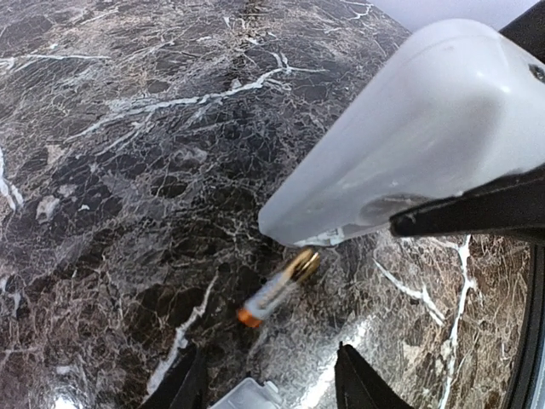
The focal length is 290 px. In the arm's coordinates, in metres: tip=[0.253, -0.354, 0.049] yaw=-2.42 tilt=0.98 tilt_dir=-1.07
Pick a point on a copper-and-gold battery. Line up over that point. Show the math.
Copper-and-gold battery: pixel (261, 304)
Where the gripper would land: (246, 360)
Offset right in the picture ≈ 0.004 m
Offset up in the picture ≈ 0.026 m
Picture right, in the arm's axes = (cos(yaw), sin(yaw)) = (cos(-2.42), sin(-2.42)) = (-0.751, -0.661)
Picture up, in the arm's axes = (-sin(yaw), cos(yaw)) = (0.661, -0.751)
Move = offset right × picture right + offset up × picture up = 0.004 × (-0.751, -0.661) + 0.026 × (0.661, -0.751) = (0.014, -0.022) m
Goal = tip + move = (0.253, -0.354) + (0.014, -0.022) = (0.267, -0.376) m
Length of the move = √(0.014² + (-0.022)²) = 0.026 m
Lined up to begin with (within 0.02 m)? 0.026 ≥ 0.02, so no
